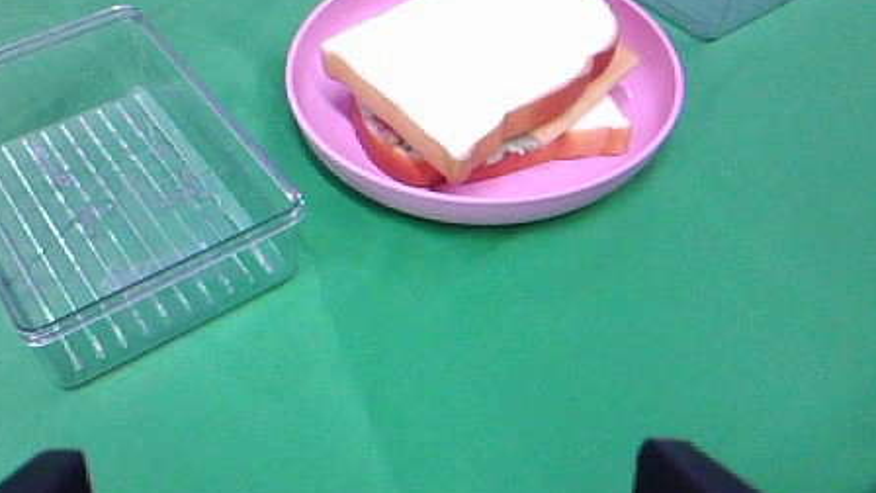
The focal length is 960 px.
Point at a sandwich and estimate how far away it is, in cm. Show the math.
Position in the image: (476, 81)
Opposite edges: (353, 95), (620, 44)
Apparent span = √((620 - 353)² + (95 - 44)²) = 272 px
Physical span ≈ 14.2 cm
Depth = focal length × physical span / apparent span = 960 × 14.2 / 272 = 50.1 cm
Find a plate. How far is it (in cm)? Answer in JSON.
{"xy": [550, 188], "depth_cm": 49.0}
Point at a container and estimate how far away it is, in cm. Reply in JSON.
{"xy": [124, 214], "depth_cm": 49.5}
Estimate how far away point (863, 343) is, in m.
0.433
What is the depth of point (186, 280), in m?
0.421
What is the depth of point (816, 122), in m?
0.528
